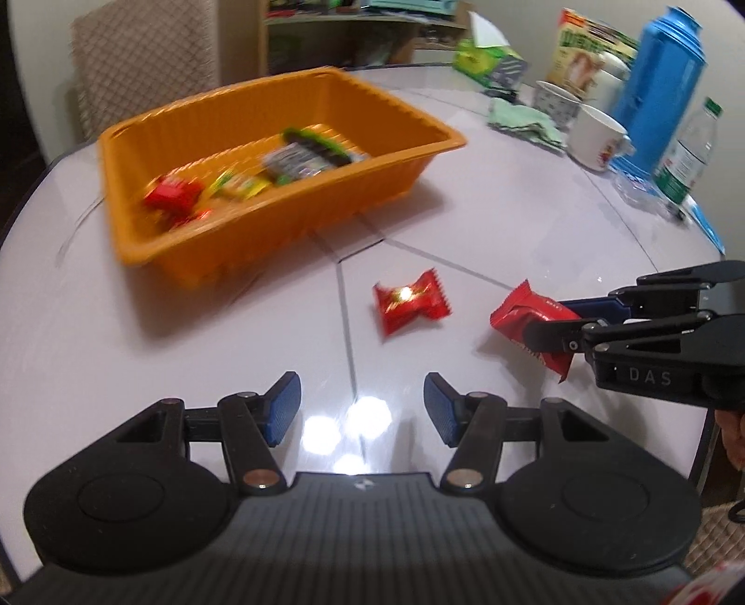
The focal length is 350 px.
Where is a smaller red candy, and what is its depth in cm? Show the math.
Position in the image: (399, 305)
Edges: (378, 311), (441, 291)
Size in the image = √((441 − 378)² + (311 − 291)²) = 66 px
Physical size ≈ 4.4 cm
Distance from the camera = focal length × physical size / size in the image = 350 × 4.4 / 66 = 23.3 cm
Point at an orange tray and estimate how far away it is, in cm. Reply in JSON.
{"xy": [195, 137], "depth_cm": 29.9}
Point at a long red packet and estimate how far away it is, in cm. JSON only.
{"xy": [524, 307], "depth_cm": 19.4}
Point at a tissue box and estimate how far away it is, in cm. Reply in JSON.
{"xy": [492, 66], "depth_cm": 56.5}
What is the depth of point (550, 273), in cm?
28.0
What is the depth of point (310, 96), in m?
0.352
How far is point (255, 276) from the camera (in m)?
0.240
